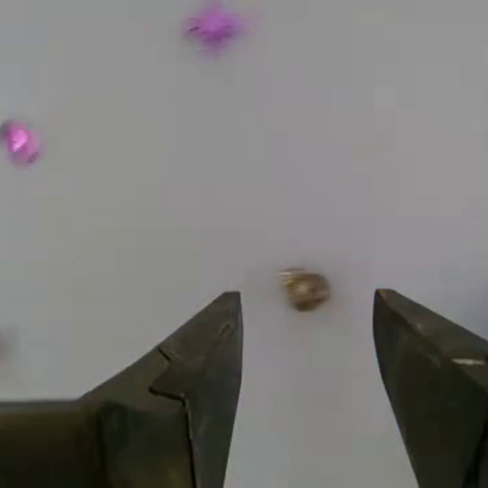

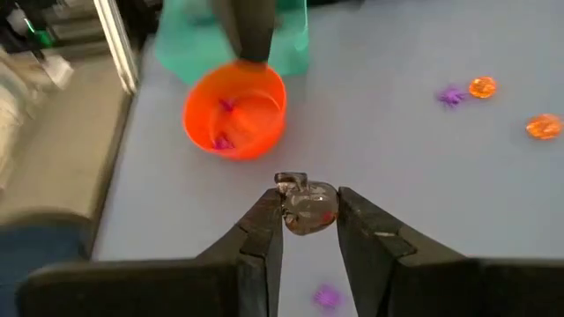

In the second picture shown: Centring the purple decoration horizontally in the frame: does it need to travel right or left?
left
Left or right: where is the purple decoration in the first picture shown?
left
